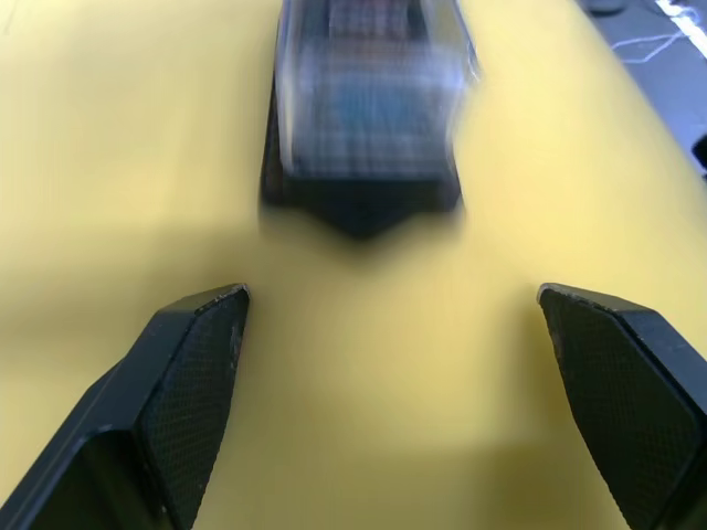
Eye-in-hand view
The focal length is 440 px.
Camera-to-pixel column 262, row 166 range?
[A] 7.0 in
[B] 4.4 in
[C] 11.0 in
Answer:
B
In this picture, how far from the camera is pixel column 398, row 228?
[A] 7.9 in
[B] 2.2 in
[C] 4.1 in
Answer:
C
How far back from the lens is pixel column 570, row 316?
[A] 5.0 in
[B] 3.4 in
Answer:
B
